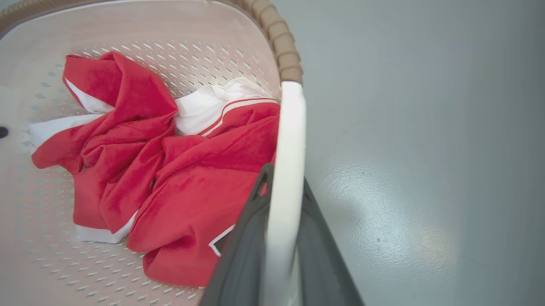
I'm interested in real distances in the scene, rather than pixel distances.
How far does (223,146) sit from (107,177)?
113mm

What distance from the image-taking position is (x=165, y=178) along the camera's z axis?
18.9 cm

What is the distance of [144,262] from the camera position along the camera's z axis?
0.614 ft

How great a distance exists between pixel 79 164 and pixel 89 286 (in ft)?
0.36

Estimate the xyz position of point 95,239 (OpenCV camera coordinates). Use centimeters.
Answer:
(-17.8, 8.9, 20.4)

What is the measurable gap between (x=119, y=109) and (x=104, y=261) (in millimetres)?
144

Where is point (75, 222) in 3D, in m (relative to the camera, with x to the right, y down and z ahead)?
(-0.201, 0.073, 0.204)

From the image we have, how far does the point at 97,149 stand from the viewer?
7.12 inches

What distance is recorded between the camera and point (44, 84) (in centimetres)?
17.8

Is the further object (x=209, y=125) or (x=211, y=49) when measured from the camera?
(x=209, y=125)

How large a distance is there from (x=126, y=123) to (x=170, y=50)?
0.259 feet

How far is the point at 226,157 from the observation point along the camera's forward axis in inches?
7.40

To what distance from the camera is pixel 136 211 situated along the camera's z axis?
0.19m

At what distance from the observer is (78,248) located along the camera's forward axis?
0.20 metres

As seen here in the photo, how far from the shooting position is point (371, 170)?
23.0 cm

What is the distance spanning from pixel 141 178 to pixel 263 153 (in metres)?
0.12

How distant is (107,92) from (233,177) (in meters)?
0.14

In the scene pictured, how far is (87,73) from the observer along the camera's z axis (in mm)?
179

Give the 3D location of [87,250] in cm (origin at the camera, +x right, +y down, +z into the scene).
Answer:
(-18.0, 9.7, 19.5)
